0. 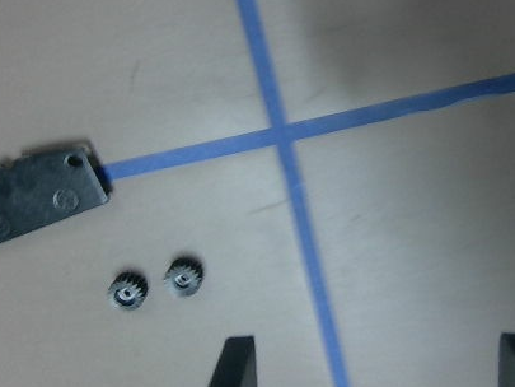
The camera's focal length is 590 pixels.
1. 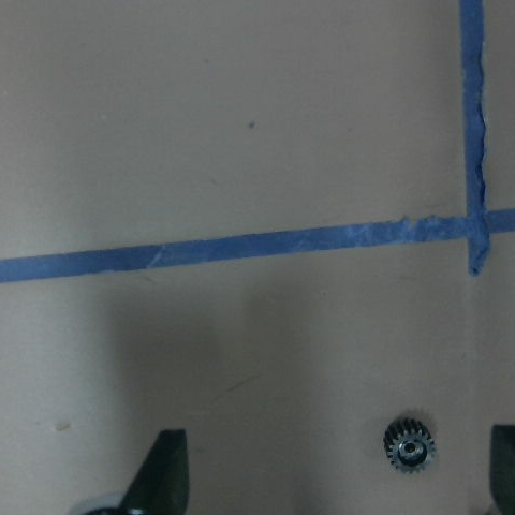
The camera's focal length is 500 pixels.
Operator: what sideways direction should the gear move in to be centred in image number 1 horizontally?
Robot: left
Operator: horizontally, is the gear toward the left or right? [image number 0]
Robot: left
